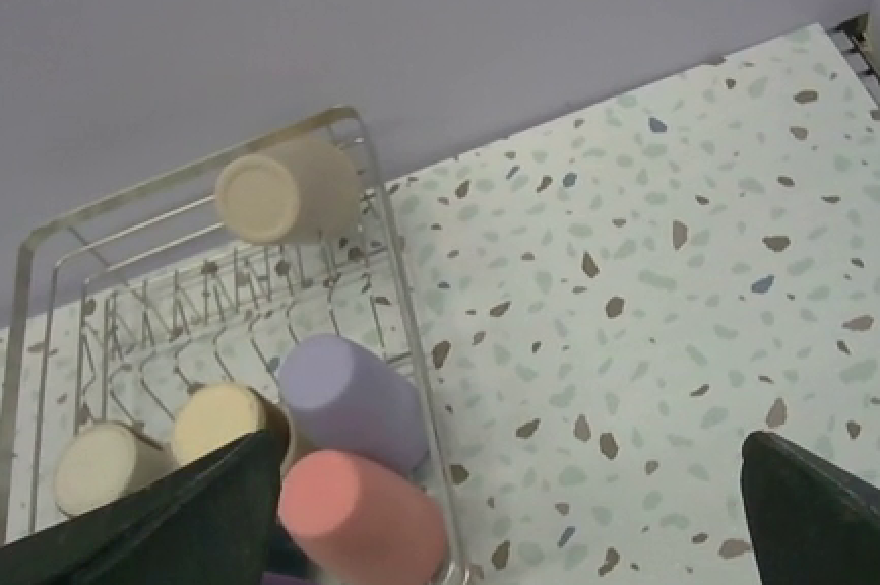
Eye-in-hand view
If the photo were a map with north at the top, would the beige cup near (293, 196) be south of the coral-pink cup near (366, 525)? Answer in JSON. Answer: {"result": "no"}
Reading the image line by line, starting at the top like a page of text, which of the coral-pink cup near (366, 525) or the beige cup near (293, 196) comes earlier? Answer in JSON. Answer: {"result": "the beige cup"}
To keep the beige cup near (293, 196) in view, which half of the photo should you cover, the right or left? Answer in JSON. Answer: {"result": "right"}
